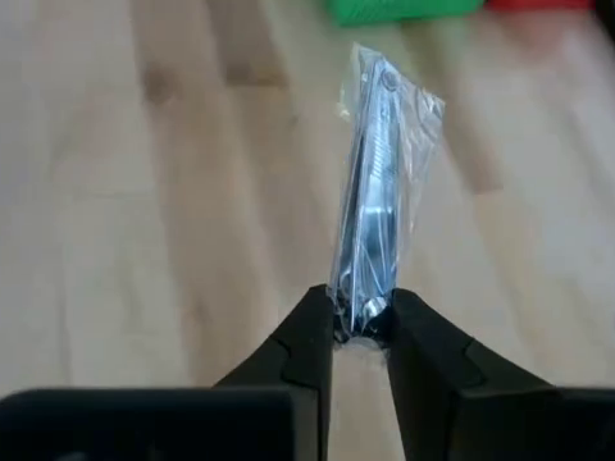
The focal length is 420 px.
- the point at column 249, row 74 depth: 24.2 centimeters
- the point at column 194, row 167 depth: 21.1 centimeters
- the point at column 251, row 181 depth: 21.7 centimeters
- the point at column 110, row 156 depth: 20.1 centimeters
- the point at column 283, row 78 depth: 24.9 centimeters
